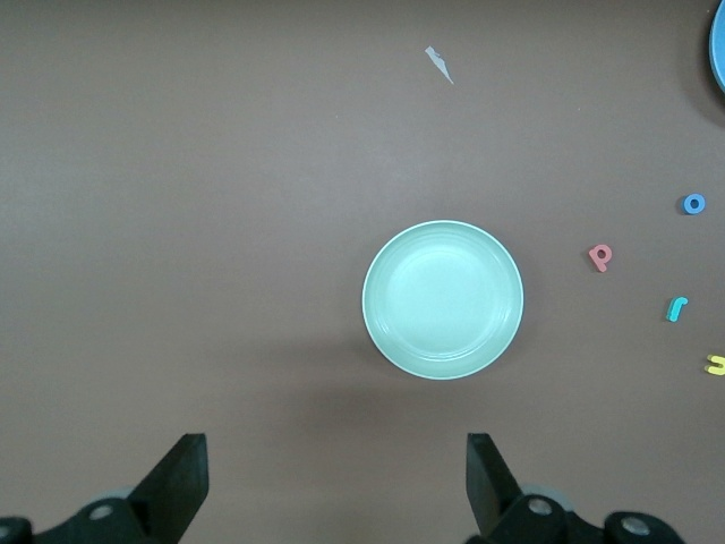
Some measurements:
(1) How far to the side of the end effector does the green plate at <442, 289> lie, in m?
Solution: right 0.106
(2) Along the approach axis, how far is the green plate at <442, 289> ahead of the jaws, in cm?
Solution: 39.6
